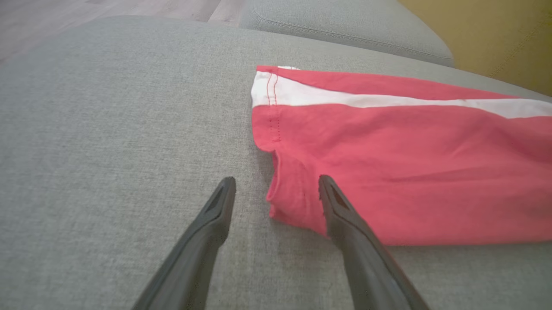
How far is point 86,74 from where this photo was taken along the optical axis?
0.17 metres

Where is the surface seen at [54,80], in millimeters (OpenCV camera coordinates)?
(-186, -71, 167)

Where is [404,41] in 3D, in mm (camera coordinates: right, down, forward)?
(300, -287, 477)

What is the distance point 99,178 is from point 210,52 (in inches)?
6.60

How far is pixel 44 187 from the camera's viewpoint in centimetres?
11.0

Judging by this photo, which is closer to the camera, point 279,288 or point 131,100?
point 279,288

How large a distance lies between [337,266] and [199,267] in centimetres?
7.5

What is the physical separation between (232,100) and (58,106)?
0.420 ft

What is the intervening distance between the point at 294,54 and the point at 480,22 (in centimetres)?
60.4

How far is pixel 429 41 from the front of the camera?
1.637 ft

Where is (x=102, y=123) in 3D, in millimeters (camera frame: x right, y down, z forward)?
(-119, -28, 141)

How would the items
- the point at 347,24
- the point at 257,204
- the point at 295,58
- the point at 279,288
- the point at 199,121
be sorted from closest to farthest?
the point at 279,288 < the point at 257,204 < the point at 199,121 < the point at 295,58 < the point at 347,24

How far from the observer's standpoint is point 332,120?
14.2cm

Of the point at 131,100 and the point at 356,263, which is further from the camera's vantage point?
the point at 131,100

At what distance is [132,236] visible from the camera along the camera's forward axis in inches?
4.05

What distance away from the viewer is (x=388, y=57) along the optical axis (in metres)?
0.29

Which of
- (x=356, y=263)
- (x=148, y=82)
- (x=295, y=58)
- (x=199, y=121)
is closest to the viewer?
(x=356, y=263)

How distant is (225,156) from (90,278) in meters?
0.09

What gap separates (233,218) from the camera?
0.11 metres

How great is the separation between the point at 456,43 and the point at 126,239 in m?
0.83

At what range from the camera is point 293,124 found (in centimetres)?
14.1

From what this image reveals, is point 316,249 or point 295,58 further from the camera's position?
point 295,58

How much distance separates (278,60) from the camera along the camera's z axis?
9.03 inches
